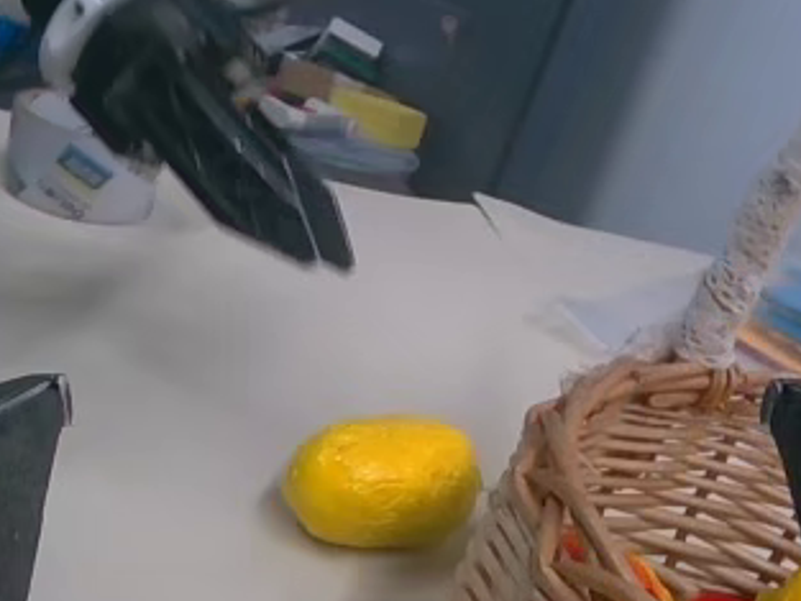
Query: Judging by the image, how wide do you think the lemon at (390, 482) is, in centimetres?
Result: For the lemon at (390, 482), the width is 4.4 cm.
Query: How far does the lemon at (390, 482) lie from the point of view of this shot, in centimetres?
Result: Measured from the camera, the lemon at (390, 482) is 33.6 cm away.
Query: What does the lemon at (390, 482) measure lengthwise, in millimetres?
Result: From one end to the other, the lemon at (390, 482) is roughly 69 mm.
